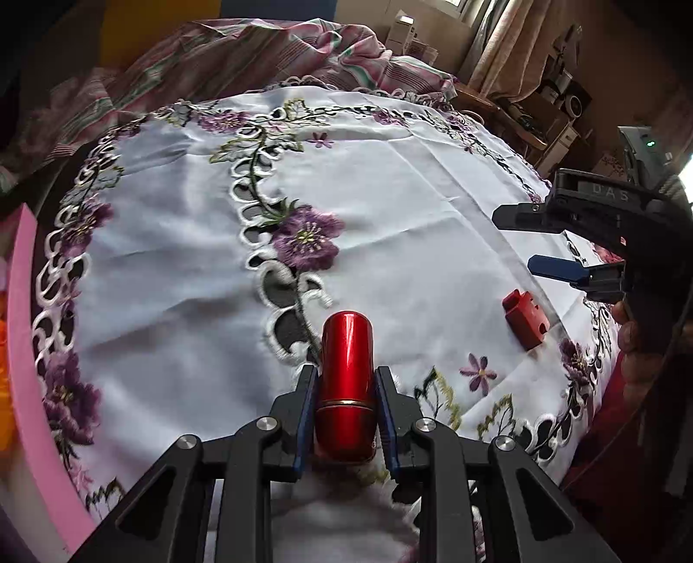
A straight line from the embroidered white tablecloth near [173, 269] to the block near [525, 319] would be 242 mm long.
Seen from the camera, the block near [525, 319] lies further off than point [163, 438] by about 76 mm.
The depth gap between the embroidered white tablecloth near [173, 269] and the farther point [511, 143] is 1126 mm.
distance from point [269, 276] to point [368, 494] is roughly 127 mm
